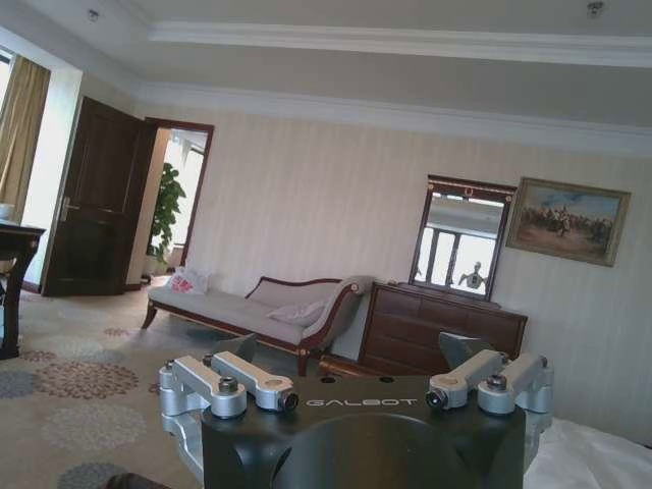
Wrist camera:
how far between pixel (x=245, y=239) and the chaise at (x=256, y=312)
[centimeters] 89
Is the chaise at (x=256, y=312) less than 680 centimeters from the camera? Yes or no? Yes
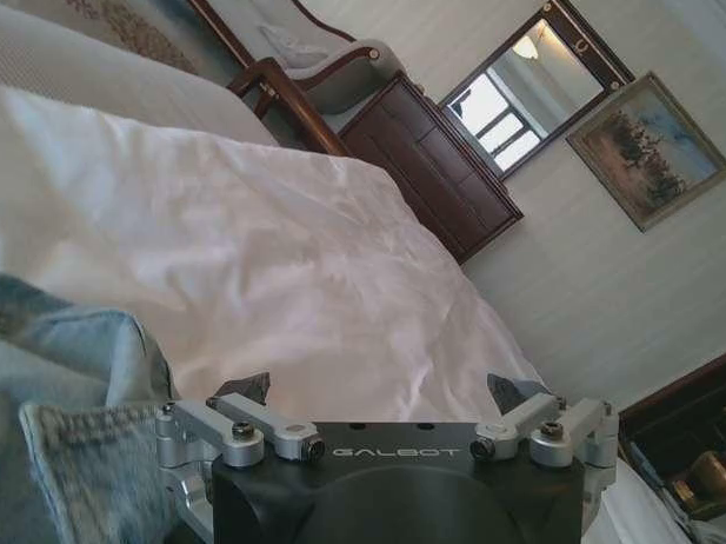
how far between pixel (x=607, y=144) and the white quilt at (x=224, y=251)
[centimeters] 306
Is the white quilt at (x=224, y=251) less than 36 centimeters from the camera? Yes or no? No
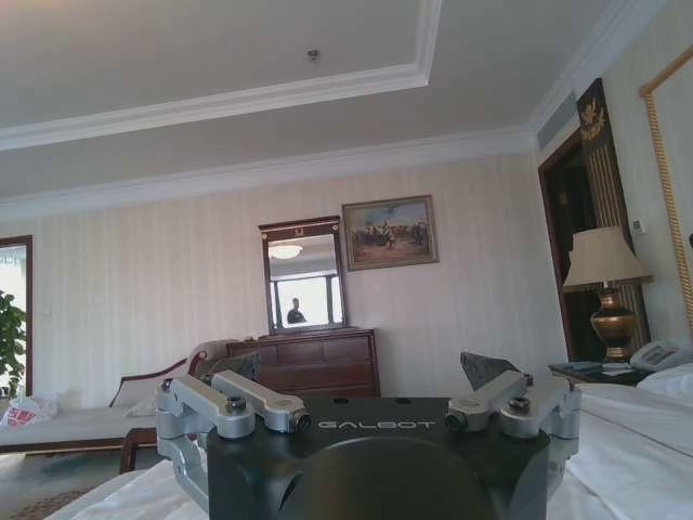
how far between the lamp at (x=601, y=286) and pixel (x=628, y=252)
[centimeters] 21
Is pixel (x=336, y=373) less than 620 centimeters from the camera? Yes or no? Yes
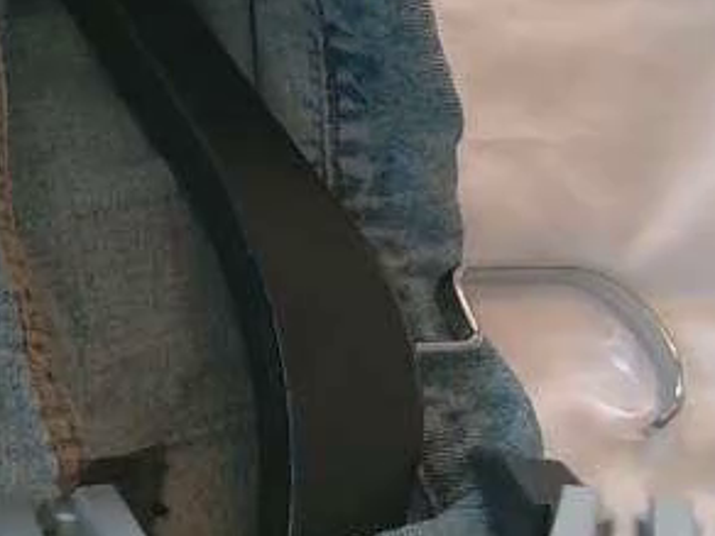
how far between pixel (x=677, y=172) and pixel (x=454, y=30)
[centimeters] 8
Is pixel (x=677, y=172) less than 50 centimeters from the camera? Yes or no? Yes
